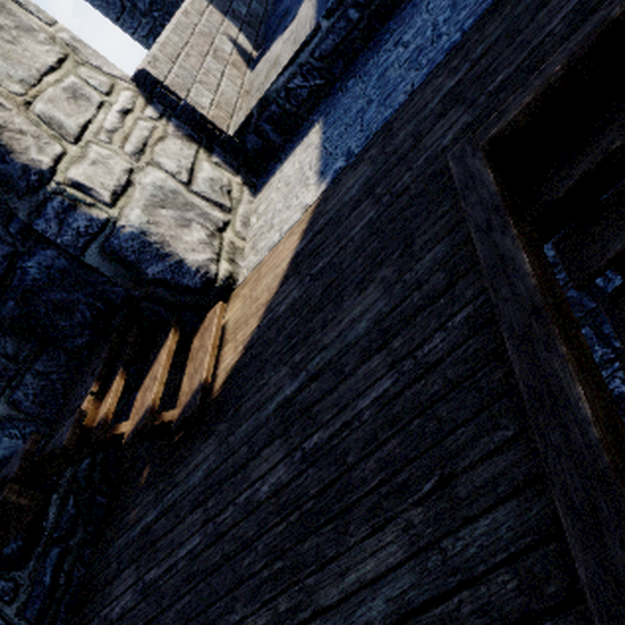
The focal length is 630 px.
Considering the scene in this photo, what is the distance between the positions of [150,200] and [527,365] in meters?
4.20

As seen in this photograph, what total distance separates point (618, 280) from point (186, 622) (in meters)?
4.45

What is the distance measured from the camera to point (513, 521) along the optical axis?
1.69 metres

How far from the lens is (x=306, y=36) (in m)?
6.32

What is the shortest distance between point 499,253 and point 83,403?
3.39 metres

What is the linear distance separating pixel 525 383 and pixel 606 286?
13.3 ft

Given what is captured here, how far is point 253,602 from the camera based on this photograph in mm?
2575

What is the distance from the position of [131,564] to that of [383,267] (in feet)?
8.11

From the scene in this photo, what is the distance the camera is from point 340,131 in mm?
5509

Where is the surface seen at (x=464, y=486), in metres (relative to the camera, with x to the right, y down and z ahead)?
(0.49, 0.56, 1.93)

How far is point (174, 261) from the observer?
5.20 m

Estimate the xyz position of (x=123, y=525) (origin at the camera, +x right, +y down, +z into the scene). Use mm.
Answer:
(-1333, 1543, 4536)

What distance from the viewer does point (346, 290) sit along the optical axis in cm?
357

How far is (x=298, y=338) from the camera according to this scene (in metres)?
3.76

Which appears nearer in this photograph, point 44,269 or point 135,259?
point 135,259

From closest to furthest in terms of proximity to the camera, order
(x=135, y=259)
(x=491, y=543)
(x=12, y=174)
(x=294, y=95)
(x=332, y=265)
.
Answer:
(x=491, y=543)
(x=332, y=265)
(x=12, y=174)
(x=135, y=259)
(x=294, y=95)

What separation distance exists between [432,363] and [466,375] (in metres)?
0.24

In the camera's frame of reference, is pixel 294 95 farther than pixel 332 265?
Yes

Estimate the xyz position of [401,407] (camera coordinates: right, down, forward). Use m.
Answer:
(0.36, 0.39, 2.48)

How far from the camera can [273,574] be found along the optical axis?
257 cm

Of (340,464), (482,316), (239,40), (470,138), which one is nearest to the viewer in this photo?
(482,316)

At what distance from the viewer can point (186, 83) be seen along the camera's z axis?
698 centimetres

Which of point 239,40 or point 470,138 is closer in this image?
point 470,138
